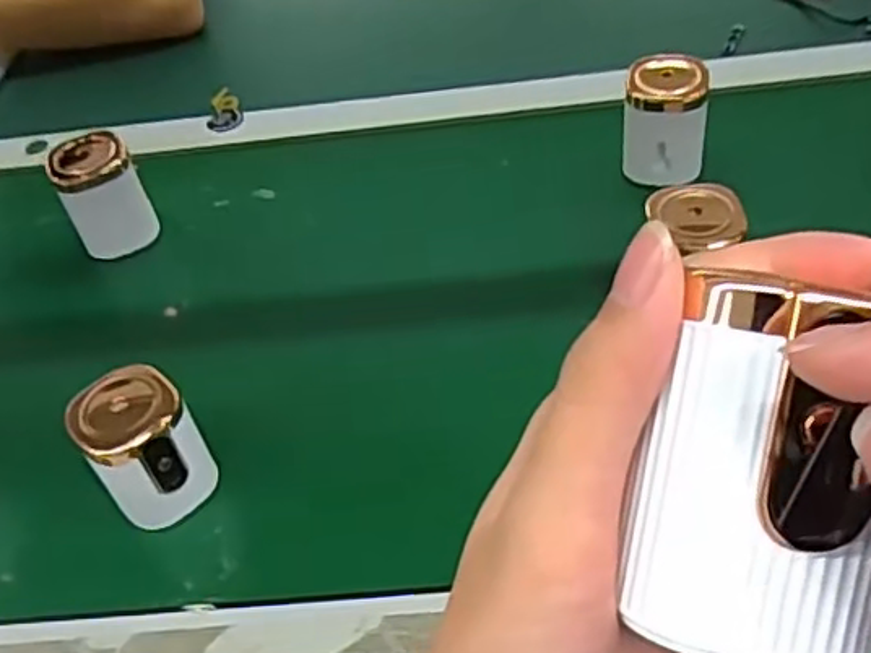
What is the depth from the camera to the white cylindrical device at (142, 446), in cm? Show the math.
Opposite edges: (100, 377), (192, 513)
True size across the view: about 8.8 cm
Apparent size = sqrt((192 - 100)^2 + (513 - 377)^2) = 164 px
Focal length: about 930 px
Distance = focal length * true size / apparent size = 930 * 8.8 / 164 = 49.9 cm
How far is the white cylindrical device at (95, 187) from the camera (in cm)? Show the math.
Opposite edges: (74, 136), (133, 254)
True size across the view: about 9.4 cm
Apparent size = sqrt((133 - 74)^2 + (254 - 136)^2) = 132 px
Distance = focal length * true size / apparent size = 930 * 9.4 / 132 = 66.2 cm
